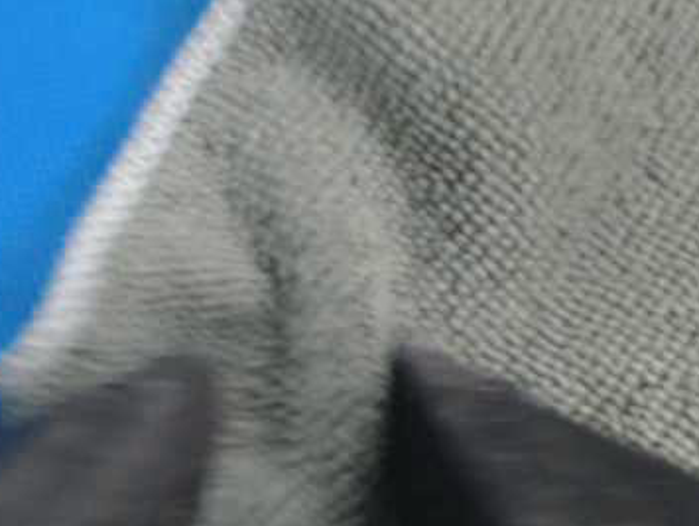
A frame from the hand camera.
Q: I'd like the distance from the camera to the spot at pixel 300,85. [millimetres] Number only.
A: 166
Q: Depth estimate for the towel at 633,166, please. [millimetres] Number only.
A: 165
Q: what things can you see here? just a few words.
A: a cloth, dark gripper fingers, a blue surface
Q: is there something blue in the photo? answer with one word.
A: yes
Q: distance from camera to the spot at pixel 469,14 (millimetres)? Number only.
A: 167
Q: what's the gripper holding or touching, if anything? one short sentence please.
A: it looks like it's pinching a fold of grey textured cloth.
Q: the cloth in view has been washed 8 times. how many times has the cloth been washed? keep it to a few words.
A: 8 times
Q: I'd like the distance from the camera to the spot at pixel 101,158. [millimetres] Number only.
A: 166
